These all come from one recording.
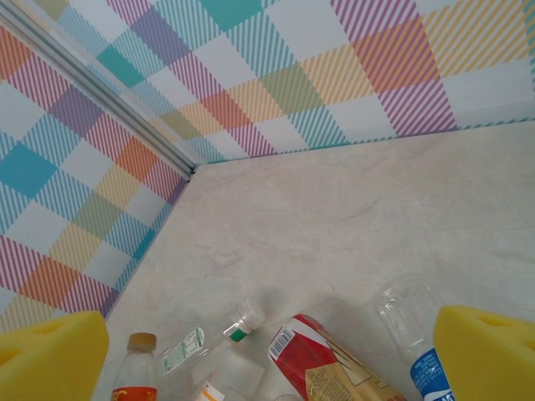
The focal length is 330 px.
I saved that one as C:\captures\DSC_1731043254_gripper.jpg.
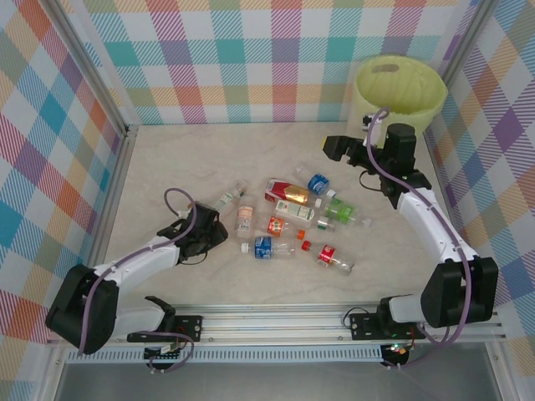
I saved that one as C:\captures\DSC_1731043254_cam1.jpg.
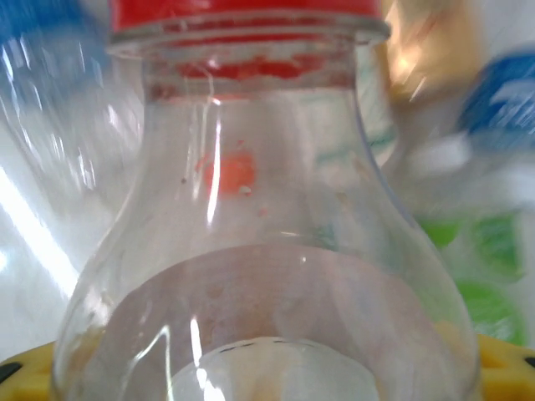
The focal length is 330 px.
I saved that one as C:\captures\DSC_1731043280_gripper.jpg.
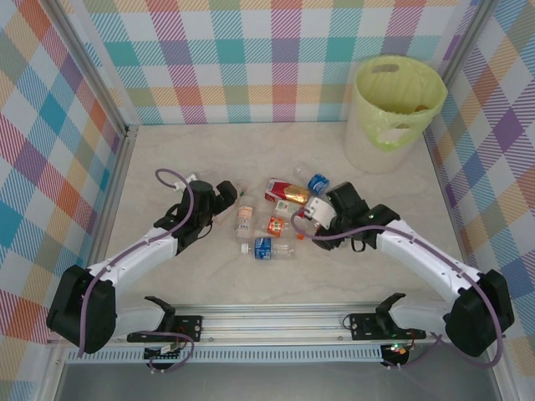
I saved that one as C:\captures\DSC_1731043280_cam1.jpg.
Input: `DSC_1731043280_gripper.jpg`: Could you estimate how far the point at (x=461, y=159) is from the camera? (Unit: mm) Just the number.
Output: 187
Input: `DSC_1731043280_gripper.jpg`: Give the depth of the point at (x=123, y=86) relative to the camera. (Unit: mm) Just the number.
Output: 204
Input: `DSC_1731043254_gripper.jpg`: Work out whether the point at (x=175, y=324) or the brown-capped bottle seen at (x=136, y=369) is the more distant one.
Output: point at (x=175, y=324)
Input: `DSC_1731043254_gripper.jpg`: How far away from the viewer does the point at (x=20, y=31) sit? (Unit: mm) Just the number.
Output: 669
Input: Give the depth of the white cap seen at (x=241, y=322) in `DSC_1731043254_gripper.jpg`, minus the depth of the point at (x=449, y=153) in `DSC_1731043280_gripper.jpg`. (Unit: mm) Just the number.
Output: 245
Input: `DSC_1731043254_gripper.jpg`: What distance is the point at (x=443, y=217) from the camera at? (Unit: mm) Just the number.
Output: 388
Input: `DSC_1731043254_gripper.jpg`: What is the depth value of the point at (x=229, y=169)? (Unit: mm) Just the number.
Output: 771
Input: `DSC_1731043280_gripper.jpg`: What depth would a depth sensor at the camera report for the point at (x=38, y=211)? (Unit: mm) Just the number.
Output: 193
